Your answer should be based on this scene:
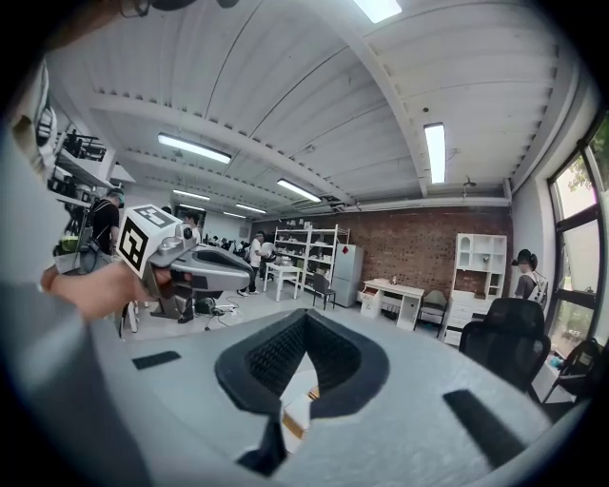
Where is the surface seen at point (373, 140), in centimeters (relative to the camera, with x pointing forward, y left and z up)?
(164.9, -94.1, 137.2)

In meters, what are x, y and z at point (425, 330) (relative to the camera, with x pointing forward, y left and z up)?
(1.995, -2.318, -1.771)

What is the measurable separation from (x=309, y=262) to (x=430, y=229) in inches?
134.74

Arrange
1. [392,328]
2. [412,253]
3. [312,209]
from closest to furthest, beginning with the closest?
[392,328] → [412,253] → [312,209]

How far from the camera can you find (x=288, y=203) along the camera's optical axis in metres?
4.756

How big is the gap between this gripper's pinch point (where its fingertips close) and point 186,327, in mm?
2414

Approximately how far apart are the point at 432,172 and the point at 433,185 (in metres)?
1.159

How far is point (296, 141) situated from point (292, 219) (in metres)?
4.061

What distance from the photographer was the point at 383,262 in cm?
323.0

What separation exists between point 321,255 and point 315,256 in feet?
0.701

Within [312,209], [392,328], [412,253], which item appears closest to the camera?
[392,328]

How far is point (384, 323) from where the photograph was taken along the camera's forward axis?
240.8 cm

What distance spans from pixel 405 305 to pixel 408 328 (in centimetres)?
48.7

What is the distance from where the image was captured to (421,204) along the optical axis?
8.001ft

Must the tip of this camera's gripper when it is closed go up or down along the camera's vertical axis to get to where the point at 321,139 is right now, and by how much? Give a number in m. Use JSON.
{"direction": "up", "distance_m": 1.516}

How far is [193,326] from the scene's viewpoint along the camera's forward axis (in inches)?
59.92

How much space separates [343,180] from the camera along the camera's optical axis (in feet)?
9.867

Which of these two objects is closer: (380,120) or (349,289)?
(380,120)

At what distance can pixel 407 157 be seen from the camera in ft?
5.841

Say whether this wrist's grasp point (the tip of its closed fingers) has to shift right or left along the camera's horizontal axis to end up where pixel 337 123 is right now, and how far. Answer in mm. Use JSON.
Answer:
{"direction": "right", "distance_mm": 404}

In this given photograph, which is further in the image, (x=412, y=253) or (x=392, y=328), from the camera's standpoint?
(x=412, y=253)

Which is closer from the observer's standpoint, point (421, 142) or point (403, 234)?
point (421, 142)

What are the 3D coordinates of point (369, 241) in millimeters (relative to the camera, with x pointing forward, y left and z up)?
(3556, -1672, -56)

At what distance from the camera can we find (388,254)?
315.8 cm

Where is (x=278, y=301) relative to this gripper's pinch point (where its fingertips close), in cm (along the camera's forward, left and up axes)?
(303.0, 62.7, -138.9)

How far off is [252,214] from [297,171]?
403.8 cm

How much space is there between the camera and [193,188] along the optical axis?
14.758 ft
